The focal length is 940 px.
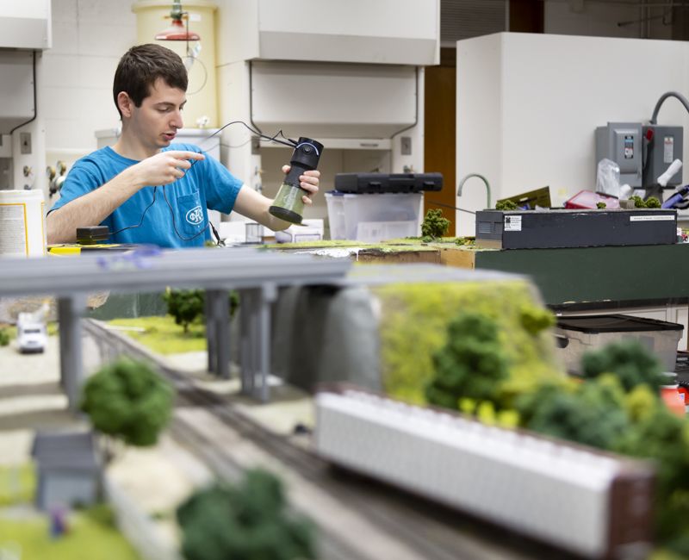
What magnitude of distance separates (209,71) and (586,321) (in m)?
3.07

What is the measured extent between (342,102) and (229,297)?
13.1 feet

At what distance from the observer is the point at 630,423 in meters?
1.21

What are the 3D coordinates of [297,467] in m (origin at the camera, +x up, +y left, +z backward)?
(-0.26, 0.07, -1.31)

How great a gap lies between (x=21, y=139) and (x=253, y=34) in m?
1.43

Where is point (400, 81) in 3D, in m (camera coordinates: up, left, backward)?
(1.22, -0.35, -5.77)

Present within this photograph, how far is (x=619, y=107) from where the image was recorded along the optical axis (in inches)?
258

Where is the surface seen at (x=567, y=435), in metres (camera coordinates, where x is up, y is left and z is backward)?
(-0.19, -0.28, -1.16)

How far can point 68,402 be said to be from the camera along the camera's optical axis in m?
1.51

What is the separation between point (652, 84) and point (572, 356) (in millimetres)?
3781

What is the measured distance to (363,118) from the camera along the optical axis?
5707 millimetres

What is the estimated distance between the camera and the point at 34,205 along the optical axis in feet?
8.74

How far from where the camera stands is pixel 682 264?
414 cm

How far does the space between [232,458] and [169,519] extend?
0.67 ft

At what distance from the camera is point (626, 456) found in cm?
110

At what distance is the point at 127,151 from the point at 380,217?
159 cm

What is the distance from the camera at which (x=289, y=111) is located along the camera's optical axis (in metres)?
5.52

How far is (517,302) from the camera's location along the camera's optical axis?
5.39 feet

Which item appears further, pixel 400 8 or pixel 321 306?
pixel 400 8

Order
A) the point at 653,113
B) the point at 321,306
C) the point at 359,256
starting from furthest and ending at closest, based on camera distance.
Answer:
the point at 653,113 → the point at 359,256 → the point at 321,306

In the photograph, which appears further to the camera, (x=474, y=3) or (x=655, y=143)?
(x=474, y=3)

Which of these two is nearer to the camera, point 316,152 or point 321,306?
point 321,306

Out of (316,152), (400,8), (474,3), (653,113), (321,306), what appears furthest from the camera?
(474,3)
